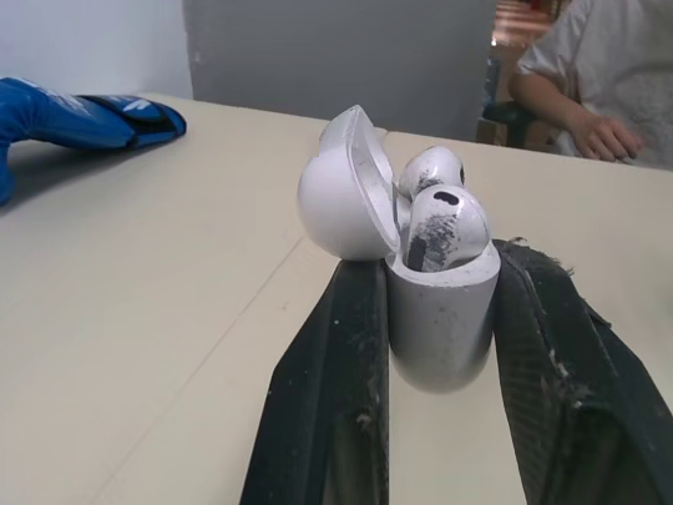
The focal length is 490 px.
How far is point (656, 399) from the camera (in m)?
0.06
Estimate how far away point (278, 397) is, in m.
0.06
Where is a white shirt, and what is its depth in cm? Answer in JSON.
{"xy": [630, 54], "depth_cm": 90.7}
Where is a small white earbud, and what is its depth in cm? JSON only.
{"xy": [450, 232], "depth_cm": 8.0}
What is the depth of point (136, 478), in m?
0.21
